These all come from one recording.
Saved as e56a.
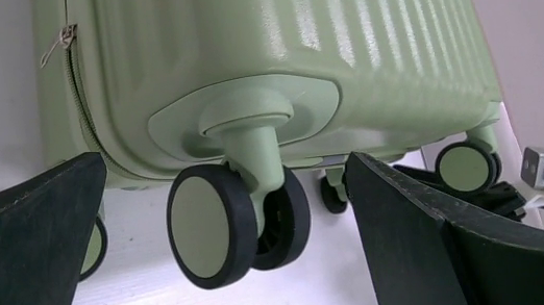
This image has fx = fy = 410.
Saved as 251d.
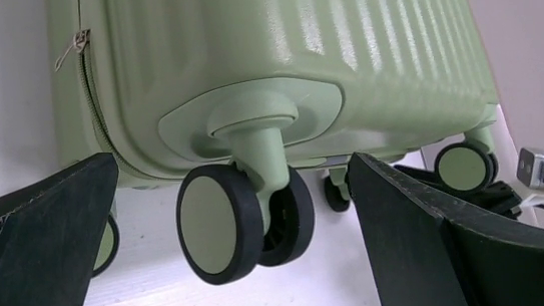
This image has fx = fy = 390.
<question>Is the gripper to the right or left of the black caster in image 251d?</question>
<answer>Right.</answer>
